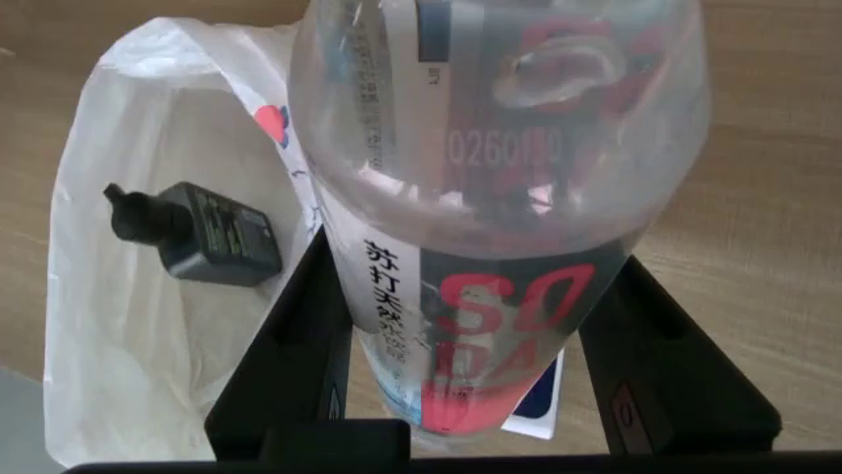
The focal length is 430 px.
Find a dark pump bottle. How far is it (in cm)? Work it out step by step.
Pixel: (212, 236)
Opposite edges: (186, 278), (198, 186)
Span in pixels = √((198 − 186)² + (278 − 186)²) = 93 px
Actual span ≈ 6.5 cm
Depth = focal length × actual span / span in pixels = 430 × 6.5 / 93 = 30.1 cm
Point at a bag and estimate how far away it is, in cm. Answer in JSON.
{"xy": [150, 333], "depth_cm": 34.8}
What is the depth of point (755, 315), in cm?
28.5
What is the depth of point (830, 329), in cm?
27.4
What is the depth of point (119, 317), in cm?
32.6
